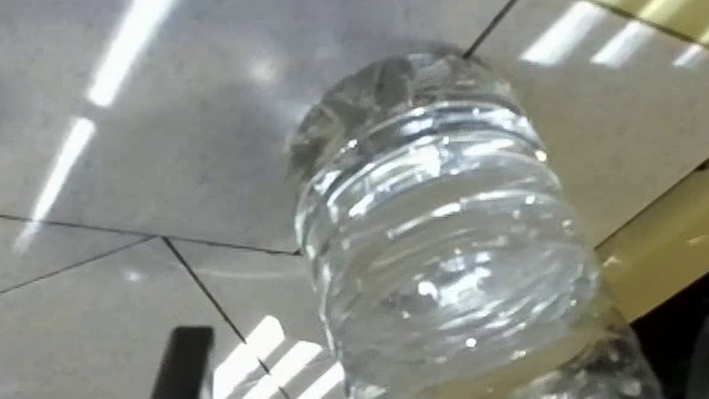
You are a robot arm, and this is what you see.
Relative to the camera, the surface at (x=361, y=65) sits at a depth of 211 mm.
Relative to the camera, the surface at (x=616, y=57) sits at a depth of 233 mm.
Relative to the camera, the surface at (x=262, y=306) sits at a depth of 287 mm.
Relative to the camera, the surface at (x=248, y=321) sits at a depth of 294 mm.
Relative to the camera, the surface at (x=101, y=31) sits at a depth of 183 mm.
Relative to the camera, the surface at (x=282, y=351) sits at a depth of 318 mm.
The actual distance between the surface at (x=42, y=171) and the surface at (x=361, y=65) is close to 81 mm.
